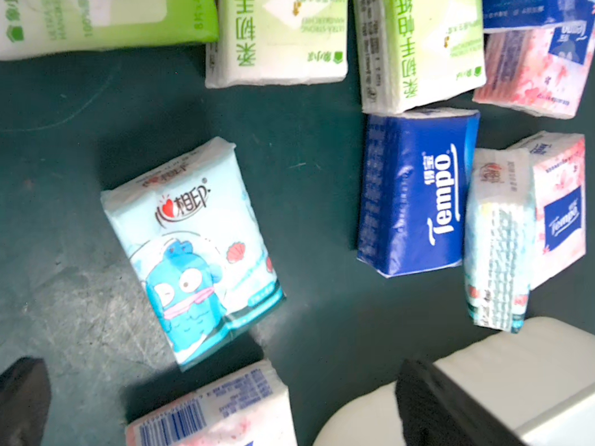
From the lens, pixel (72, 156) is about 130 mm away.
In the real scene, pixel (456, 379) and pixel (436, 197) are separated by 127 mm, point to point.
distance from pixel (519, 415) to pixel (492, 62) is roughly 175 mm
